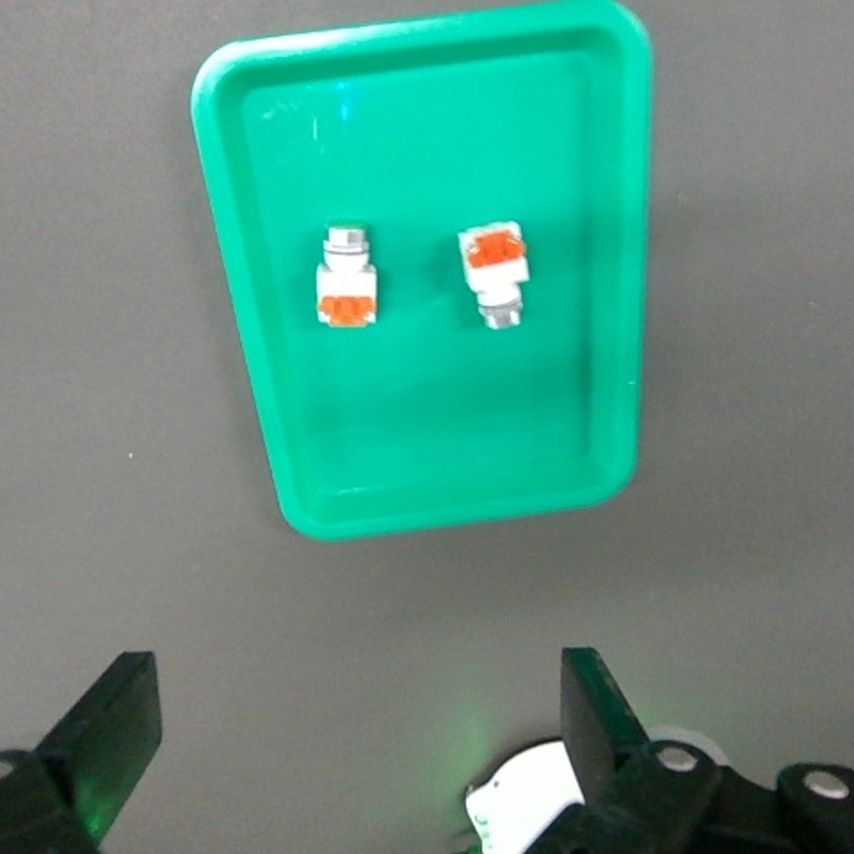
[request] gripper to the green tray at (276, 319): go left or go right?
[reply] left
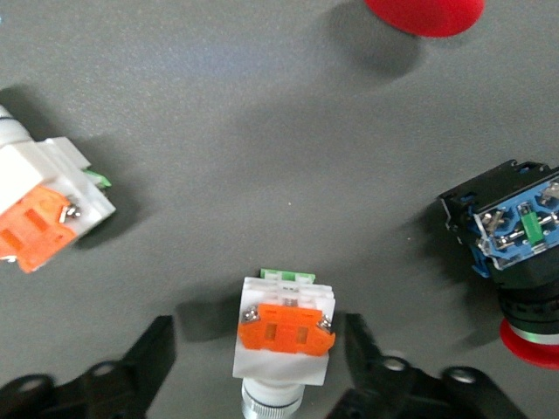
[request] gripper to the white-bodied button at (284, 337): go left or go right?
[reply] right
